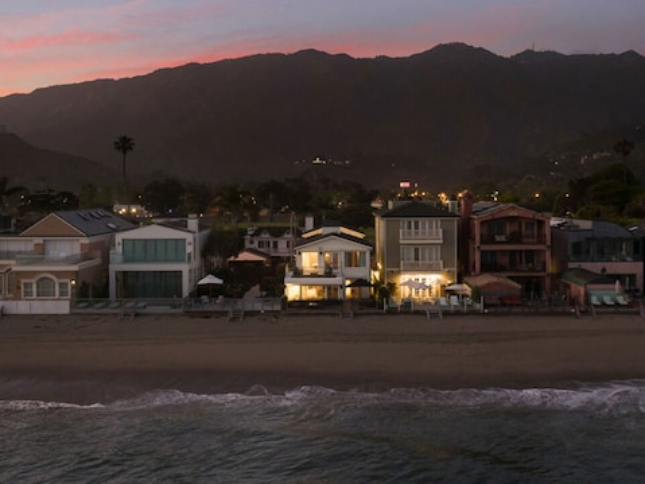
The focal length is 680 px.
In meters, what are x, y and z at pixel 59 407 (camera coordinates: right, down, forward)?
(-9.36, 5.92, 24.91)

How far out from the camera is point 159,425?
2315cm

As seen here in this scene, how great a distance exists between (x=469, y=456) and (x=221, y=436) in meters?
7.91

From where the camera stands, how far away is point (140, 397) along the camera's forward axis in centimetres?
2565

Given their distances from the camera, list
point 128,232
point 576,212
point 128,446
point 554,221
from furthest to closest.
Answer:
point 576,212 > point 554,221 > point 128,232 > point 128,446

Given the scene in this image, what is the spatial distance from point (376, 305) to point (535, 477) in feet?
60.5

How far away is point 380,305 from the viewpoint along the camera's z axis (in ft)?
122

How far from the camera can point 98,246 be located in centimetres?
4179

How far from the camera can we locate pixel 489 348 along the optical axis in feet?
98.0

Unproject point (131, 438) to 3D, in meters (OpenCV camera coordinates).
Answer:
(-6.07, 6.26, 22.10)

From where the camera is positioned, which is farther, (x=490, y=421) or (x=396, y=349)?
(x=396, y=349)

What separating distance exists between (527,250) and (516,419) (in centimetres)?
1956

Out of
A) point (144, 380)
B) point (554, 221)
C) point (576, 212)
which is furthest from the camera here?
point (576, 212)

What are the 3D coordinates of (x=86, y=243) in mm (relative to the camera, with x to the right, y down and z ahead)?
(-13543, 80, 40110)

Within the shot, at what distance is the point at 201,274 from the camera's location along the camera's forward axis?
44.2 metres

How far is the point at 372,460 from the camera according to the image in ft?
67.2

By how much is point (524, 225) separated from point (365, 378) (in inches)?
741

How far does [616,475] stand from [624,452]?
5.14 feet

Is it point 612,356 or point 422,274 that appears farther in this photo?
point 422,274

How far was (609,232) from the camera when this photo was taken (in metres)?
41.7

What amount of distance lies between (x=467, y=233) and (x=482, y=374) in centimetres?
1781

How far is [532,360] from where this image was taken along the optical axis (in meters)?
28.3
